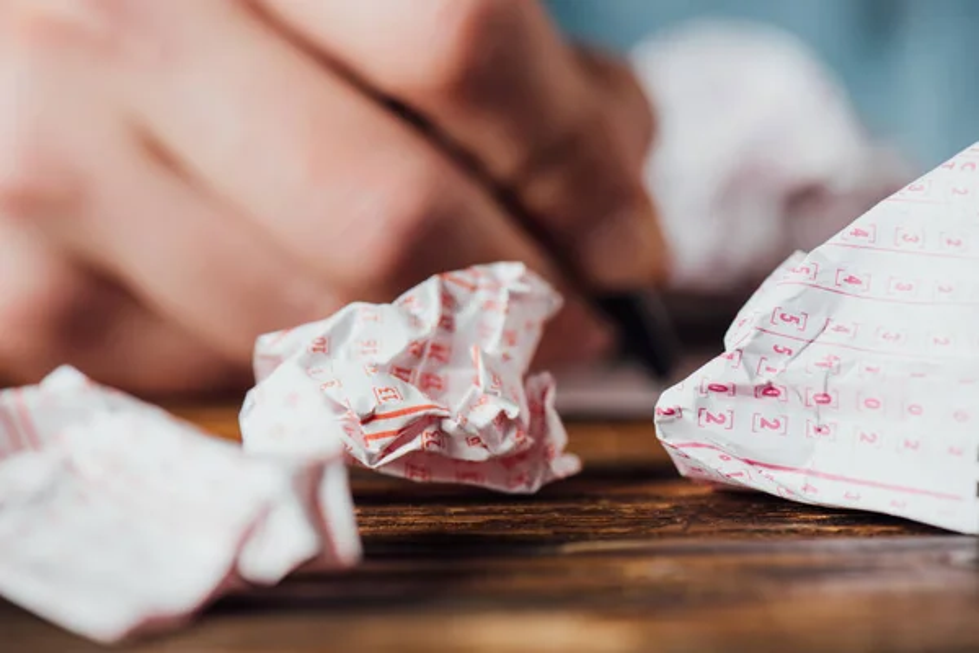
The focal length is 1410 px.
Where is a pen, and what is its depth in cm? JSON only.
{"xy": [617, 307], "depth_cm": 18.2}
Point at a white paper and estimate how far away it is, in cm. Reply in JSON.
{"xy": [421, 384], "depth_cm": 12.5}
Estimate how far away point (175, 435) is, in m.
0.11
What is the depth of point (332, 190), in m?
0.16
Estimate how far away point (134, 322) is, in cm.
17.1
